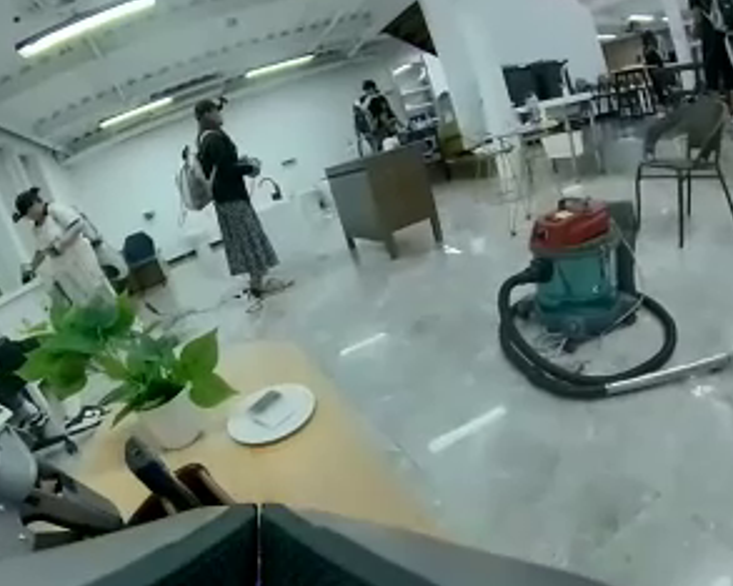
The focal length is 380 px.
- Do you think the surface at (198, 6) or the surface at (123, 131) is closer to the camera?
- Looks like the surface at (198, 6).
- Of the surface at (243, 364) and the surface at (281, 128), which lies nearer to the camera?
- The surface at (243, 364) is closest.
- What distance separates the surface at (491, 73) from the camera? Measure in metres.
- Depth: 4.44 metres.
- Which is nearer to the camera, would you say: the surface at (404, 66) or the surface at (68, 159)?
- The surface at (68, 159) is the nearer one.
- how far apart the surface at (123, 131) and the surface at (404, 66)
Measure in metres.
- I get 4.33 metres.
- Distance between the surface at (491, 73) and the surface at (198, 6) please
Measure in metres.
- roughly 3.43 metres
